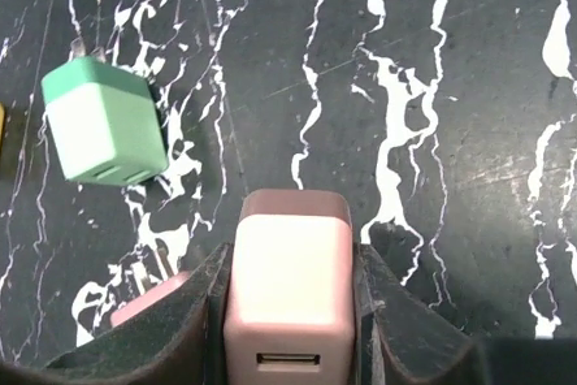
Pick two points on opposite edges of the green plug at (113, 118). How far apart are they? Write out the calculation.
True size ≈ 4.3 cm
Endpoints: (52, 134), (155, 108)
Apparent size = sqrt((155 - 52)^2 + (134 - 108)^2) = 106 px
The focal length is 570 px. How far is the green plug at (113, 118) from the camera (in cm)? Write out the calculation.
Distance from the camera = focal length * true size / apparent size = 570 * 4.3 / 106 = 23.1 cm
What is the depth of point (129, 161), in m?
0.227
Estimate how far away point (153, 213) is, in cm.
25.1
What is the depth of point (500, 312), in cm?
19.2
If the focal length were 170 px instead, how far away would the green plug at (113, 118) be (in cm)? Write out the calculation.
Distance from the camera = focal length * true size / apparent size = 170 * 4.3 / 106 = 6.9 cm
